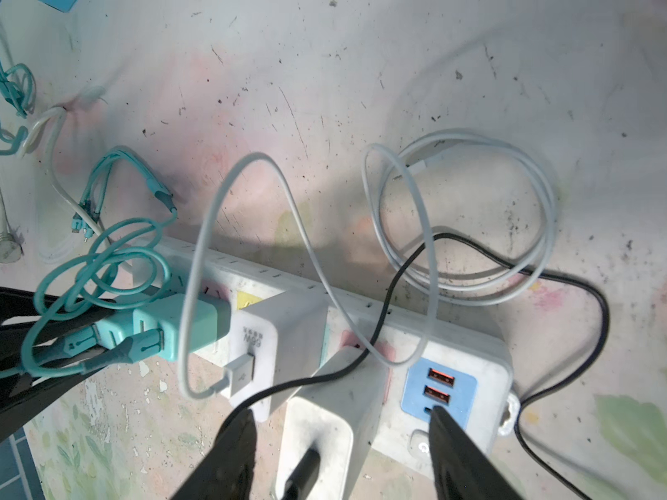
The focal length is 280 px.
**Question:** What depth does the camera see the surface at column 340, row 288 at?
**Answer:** 19.8 cm

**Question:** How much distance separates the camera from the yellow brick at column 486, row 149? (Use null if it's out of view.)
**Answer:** null

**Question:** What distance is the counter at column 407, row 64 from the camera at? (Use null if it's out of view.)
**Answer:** 16.4 cm

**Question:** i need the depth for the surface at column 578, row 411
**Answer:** 14.5 cm

